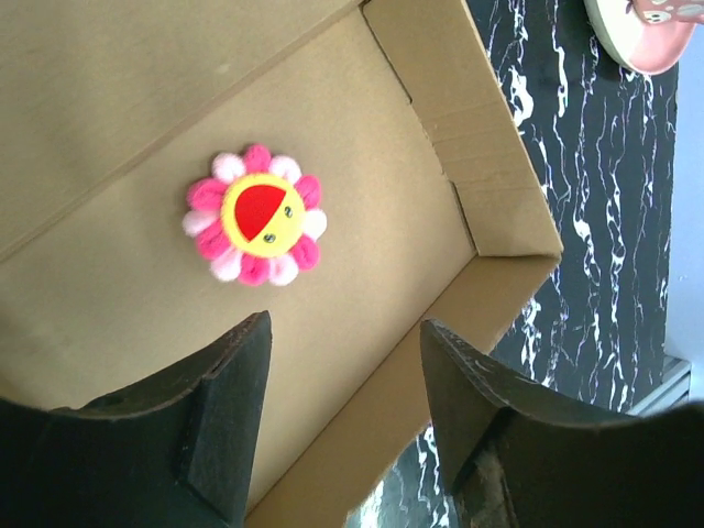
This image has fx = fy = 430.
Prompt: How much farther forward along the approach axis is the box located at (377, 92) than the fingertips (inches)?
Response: About 6.1 in along the axis.

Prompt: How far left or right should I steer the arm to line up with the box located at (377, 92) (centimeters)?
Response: Just about 1.5 cm to the right.

